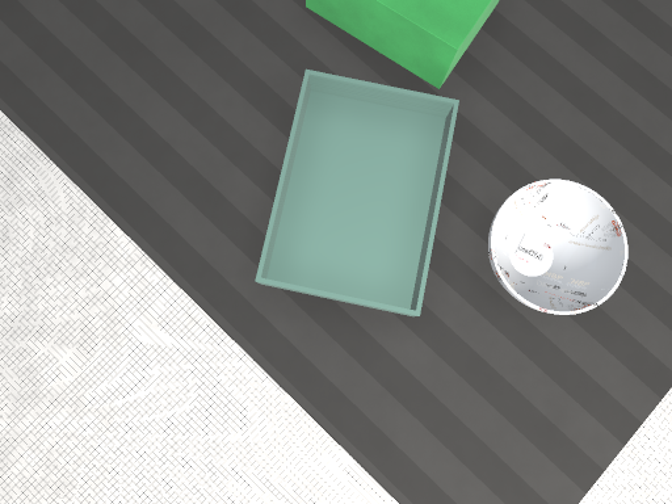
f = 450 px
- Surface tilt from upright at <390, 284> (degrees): 90
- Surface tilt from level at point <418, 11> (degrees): 0
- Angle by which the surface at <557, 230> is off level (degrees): 44
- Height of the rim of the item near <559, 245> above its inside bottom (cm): 6
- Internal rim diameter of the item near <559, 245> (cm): 12
